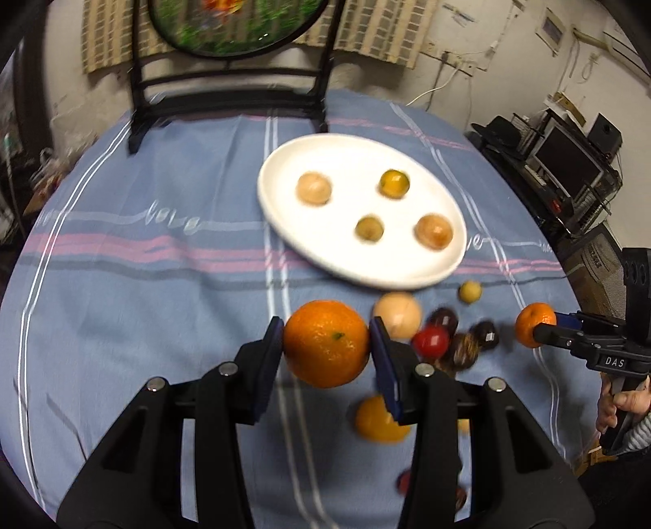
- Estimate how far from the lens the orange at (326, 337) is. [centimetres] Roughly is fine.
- 10 centimetres
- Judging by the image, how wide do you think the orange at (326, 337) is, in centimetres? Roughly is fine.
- 4 centimetres
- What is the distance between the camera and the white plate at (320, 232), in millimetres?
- 260 millimetres
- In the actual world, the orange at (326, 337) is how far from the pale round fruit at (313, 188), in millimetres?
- 194 millimetres
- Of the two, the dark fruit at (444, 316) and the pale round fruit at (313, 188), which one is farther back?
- the pale round fruit
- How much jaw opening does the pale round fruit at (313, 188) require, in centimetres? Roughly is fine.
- 4 centimetres
